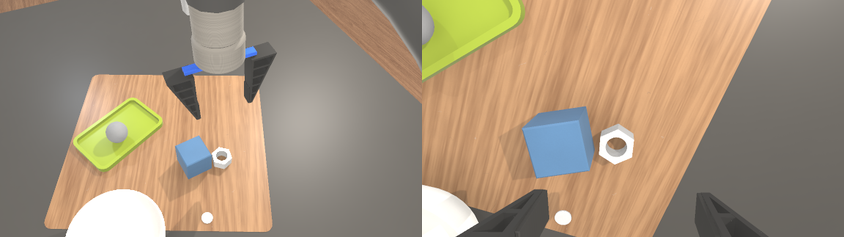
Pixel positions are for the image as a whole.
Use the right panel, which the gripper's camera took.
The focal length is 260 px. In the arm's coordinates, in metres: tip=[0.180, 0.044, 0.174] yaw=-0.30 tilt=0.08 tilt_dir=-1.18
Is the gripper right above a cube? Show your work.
Cube: at (560, 142)
Where the gripper would land: (622, 124)
Gap right in the picture ≈ -0.051 m
Gap up in the picture ≈ 0.001 m
Picture right, in the arm's axes = (cos(yaw), sin(yaw)) = (cos(-0.30), sin(-0.30)) = (0.955, -0.296)
Picture up, in the arm's axes = (-sin(yaw), cos(yaw)) = (0.296, 0.955)
Move = gap right × picture right + gap up × picture up = -0.051 × (0.955, -0.296) + 0.001 × (0.296, 0.955) = (-0.048, 0.016) m
Goal = tip + move = (0.180, 0.044) + (-0.048, 0.016) = (0.132, 0.060) m
Length of the move = √((-0.048)² + 0.016²) = 0.051 m
Lined up (within 0.02 m)? 0.051 ≥ 0.02, so no
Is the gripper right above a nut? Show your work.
Nut: at (616, 153)
Where the gripper would land: (622, 124)
Gap right in the picture ≈ -0.005 m
Gap up in the picture ≈ -0.027 m
Picture right, in the arm's axes = (cos(yaw), sin(yaw)) = (cos(-0.30), sin(-0.30)) = (0.955, -0.296)
Picture up, in the arm's axes = (-sin(yaw), cos(yaw)) = (0.296, 0.955)
Move = gap right × picture right + gap up × picture up = -0.005 × (0.955, -0.296) + (-0.027) × (0.296, 0.955) = (-0.013, -0.024) m
Goal = tip + move = (0.180, 0.044) + (-0.013, -0.024) = (0.167, 0.020) m
Length of the move = √((-0.013)² + (-0.024)²) = 0.027 m
Lined up (within 0.02 m)? 0.027 ≥ 0.02, so no
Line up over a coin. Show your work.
Coin: at (563, 217)
Where the gripper would land: (622, 124)
Gap right in the picture ≈ -0.066 m
Gap up in the picture ≈ -0.107 m
Picture right, in the arm's axes = (cos(yaw), sin(yaw)) = (cos(-0.30), sin(-0.30)) = (0.955, -0.296)
Picture up, in the arm's axes = (-sin(yaw), cos(yaw)) = (0.296, 0.955)
Move = gap right × picture right + gap up × picture up = -0.066 × (0.955, -0.296) + (-0.107) × (0.296, 0.955) = (-0.095, -0.083) m
Goal = tip + move = (0.180, 0.044) + (-0.095, -0.083) = (0.085, -0.039) m
Length of the move = √((-0.095)² + (-0.083)²) = 0.126 m
Already lined up (within 0.02 m)? 0.126 ≥ 0.02, so no
